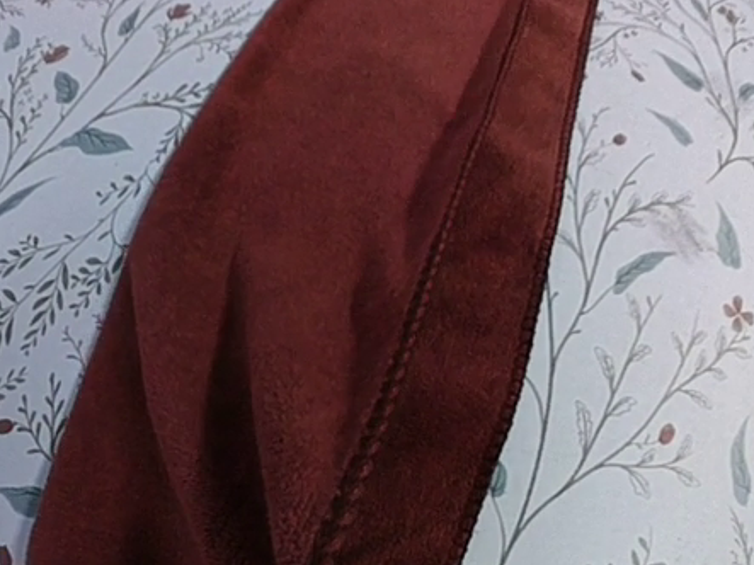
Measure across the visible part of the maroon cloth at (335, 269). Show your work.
Physical span ≈ 14.9 cm
Edges: (150, 204), (529, 338)
Span in pixels = √((529 - 150)² + (338 - 204)²) = 402 px
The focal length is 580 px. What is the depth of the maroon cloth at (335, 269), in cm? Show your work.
Depth = focal length · physical span / span in pixels = 580 · 14.9 / 402 = 21.5 cm
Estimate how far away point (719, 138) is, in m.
0.214
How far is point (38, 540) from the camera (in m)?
0.176
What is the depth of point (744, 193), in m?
0.202
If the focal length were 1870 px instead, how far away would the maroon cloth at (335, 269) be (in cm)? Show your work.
Depth = focal length · physical span / span in pixels = 1870 · 14.9 / 402 = 69.3 cm
